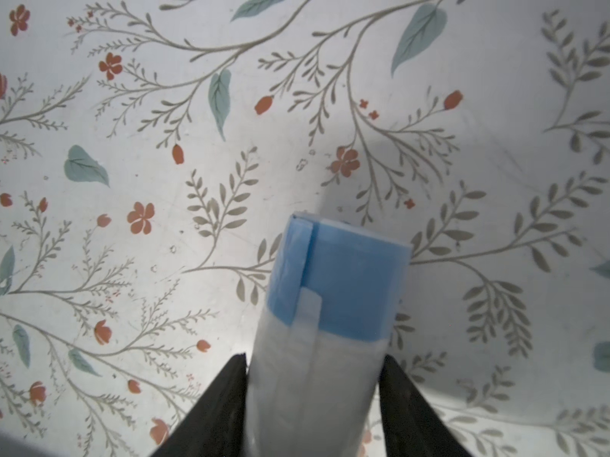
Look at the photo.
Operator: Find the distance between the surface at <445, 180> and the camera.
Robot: About 4.1 in.
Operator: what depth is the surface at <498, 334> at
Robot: About 3.9 in.
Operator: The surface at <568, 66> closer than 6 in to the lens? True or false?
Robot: True.
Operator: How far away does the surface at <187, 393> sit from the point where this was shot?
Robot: About 5.0 in.
